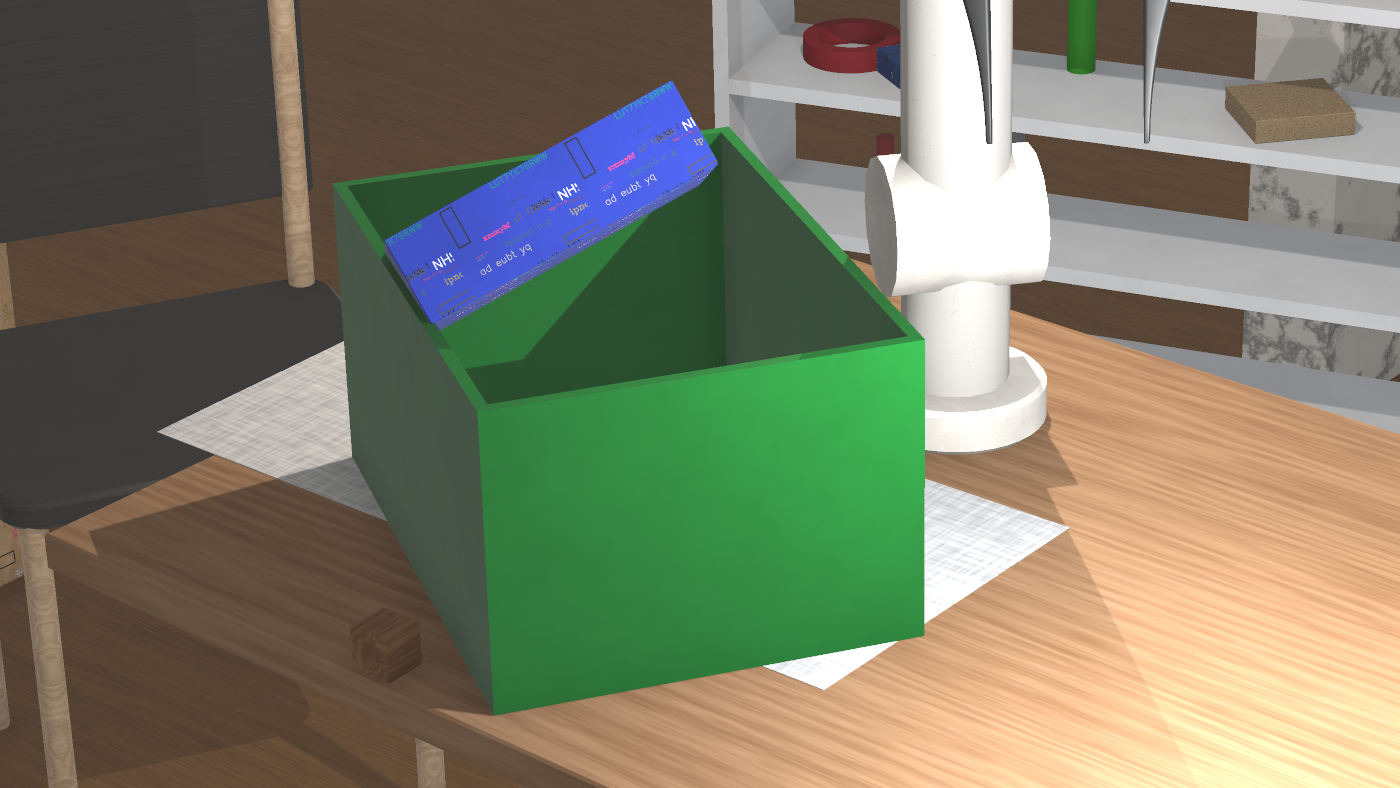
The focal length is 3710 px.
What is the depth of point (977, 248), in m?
2.684
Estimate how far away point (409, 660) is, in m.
2.468
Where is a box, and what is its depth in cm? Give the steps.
Position in the image: (551, 206)
Opposite edges: (408, 287), (696, 126)
Size in the image = √((696 − 408)² + (287 − 126)²) = 330 px
Physical size ≈ 21.9 cm
Distance = focal length × physical size ÷ size in the image = 3710 × 21.9 ÷ 330 = 246.2 cm
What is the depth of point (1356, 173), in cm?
370.0
